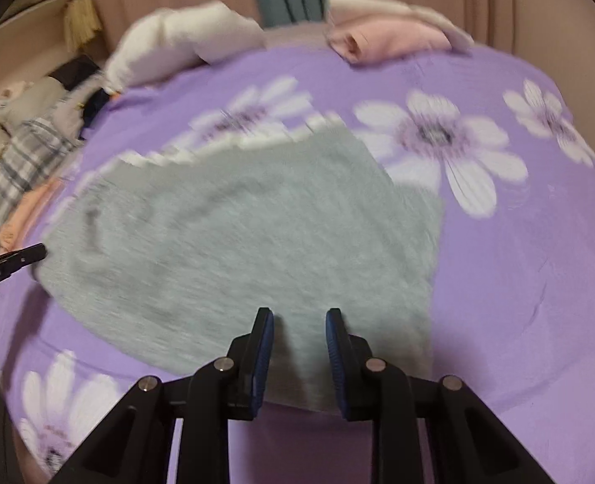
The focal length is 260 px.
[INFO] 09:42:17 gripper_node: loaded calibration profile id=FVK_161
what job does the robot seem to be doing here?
Probably folding or spreading out cloth

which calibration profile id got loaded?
FVK_161

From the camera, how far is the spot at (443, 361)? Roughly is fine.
116 millimeters

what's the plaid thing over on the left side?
It looks like a piece of plaid fabric, in a pile with other cloth items.

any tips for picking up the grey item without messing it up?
Pinch it gently by an edge or corner and lift slowly so it doesn't bunch up.

